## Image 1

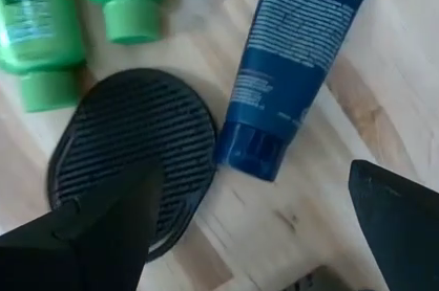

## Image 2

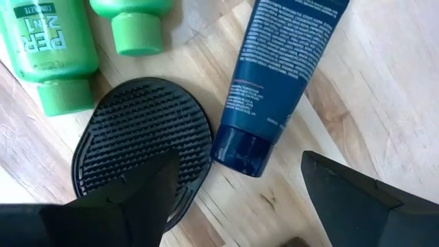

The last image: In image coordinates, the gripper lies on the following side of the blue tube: left.
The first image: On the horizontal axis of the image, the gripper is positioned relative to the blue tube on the left.
